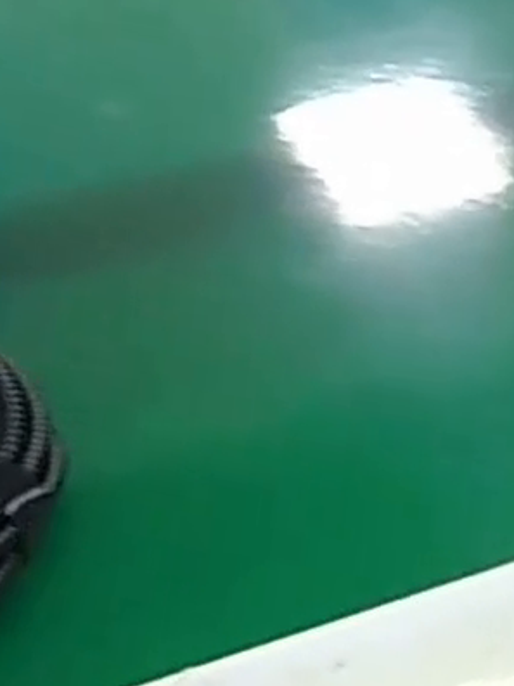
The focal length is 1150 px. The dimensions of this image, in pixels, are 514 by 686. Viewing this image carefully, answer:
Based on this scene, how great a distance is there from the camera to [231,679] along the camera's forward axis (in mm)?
339

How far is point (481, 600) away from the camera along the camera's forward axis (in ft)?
1.17

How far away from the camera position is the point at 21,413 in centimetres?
36.8

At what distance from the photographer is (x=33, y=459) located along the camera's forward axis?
361 mm

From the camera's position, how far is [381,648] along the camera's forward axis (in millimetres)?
344

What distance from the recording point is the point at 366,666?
0.34 meters

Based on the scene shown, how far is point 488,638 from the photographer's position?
349mm

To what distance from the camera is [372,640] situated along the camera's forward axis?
346 mm

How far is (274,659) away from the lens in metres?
0.34
